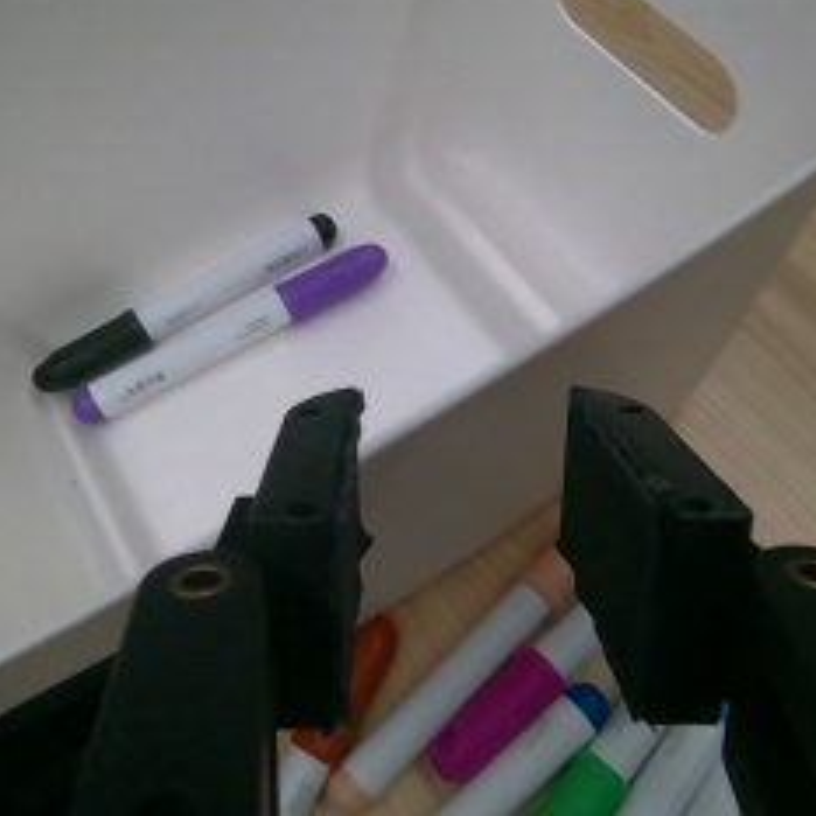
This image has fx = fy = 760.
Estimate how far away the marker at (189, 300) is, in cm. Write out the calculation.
True size ≈ 13.1 cm
Edge pixels: (36, 386), (330, 223)
Size in the image = √((330 − 36)² + (386 − 223)²) = 336 px
Depth = focal length × true size / size in the image = 760 × 13.1 / 336 = 29.6 cm
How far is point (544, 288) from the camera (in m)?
0.303
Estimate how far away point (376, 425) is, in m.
0.286
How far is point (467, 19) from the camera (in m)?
0.280
